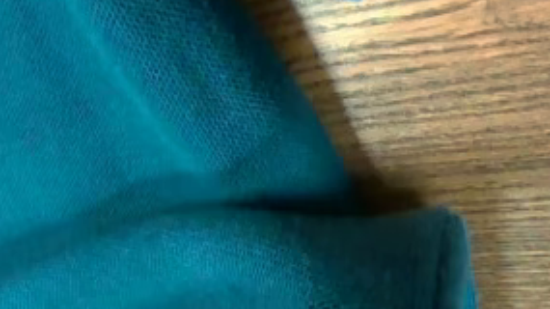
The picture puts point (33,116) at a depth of 16.5 cm.
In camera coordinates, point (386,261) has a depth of 10.8 cm.
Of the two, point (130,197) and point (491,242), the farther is point (130,197).
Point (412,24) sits 12.1 cm from the camera.
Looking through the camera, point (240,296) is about 12.9 cm away.
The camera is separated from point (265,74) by 13.3 cm.
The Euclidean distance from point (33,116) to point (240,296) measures 7.2 cm.
